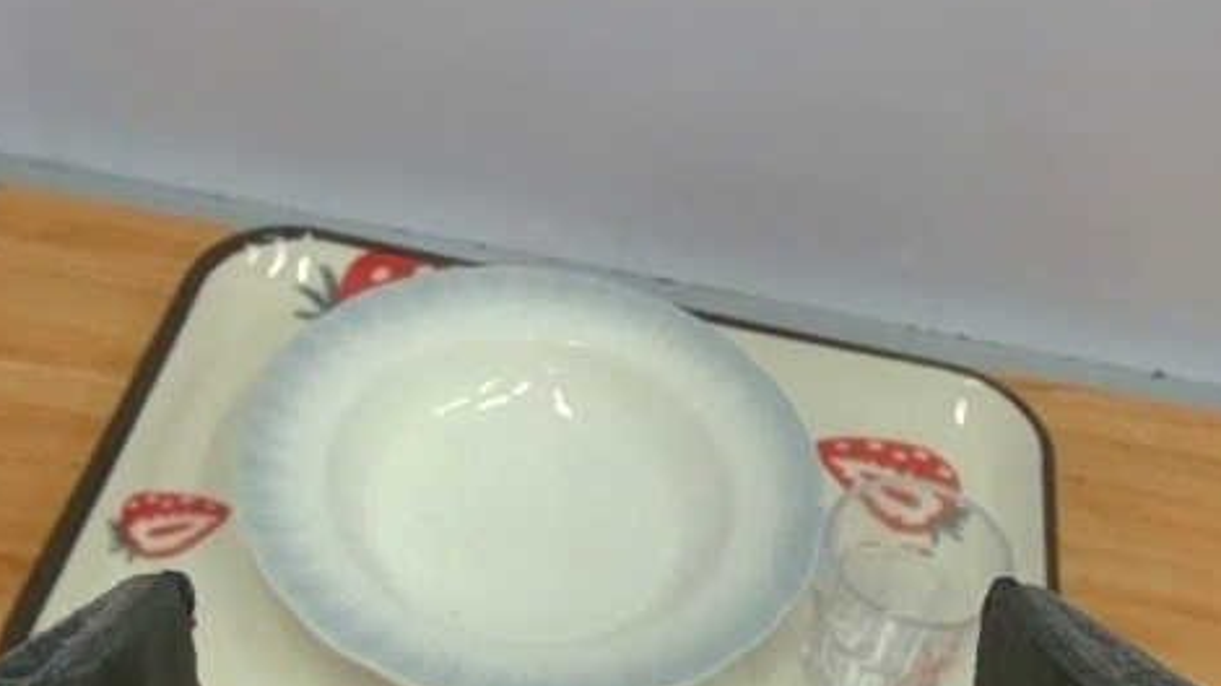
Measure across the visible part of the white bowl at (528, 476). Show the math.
Physical span: about 20.6 cm
Opposite edges: (240, 491), (819, 491)
Span in pixels = 819 - 240 = 579 px
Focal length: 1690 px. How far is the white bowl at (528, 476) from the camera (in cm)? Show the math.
Distance from the camera = focal length * physical span / span in pixels = 1690 * 20.6 / 579 = 60.1 cm
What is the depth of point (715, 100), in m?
0.691
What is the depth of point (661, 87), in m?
0.690
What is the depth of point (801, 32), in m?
0.665
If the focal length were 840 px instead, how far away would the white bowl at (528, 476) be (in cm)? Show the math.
Distance from the camera = focal length * physical span / span in pixels = 840 * 20.6 / 579 = 29.9 cm
